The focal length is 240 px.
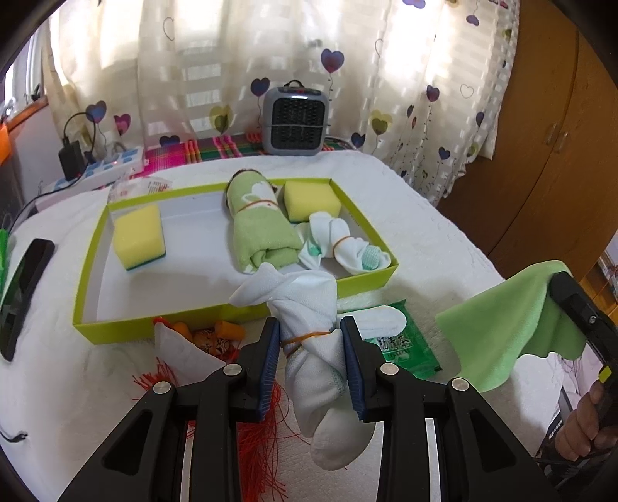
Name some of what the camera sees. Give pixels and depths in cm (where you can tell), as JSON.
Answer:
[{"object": "cloth", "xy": [509, 324]}, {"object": "green tray", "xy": [96, 247]}, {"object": "white bedcover", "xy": [425, 239], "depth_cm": 30.1}]

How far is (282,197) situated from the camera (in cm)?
26.4

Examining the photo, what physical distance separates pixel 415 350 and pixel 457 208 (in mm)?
954

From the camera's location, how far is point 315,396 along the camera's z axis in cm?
9.6

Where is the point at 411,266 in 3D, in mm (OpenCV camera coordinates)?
(120, 4, 259)

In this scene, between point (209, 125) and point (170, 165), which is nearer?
point (170, 165)

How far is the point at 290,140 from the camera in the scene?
390 millimetres

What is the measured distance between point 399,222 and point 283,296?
10.22 inches

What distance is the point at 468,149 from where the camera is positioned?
678mm

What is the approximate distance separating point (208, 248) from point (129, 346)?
12.0 cm

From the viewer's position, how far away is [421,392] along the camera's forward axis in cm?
6.3

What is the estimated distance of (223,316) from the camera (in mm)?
158

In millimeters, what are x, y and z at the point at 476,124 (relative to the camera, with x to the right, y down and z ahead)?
(608, -499, 591)

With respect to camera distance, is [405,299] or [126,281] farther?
[405,299]

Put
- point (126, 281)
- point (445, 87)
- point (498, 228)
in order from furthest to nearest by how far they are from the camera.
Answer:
point (498, 228) > point (445, 87) > point (126, 281)

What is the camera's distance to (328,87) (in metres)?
0.466

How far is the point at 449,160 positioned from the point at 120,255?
3.128ft

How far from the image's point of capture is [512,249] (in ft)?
2.345
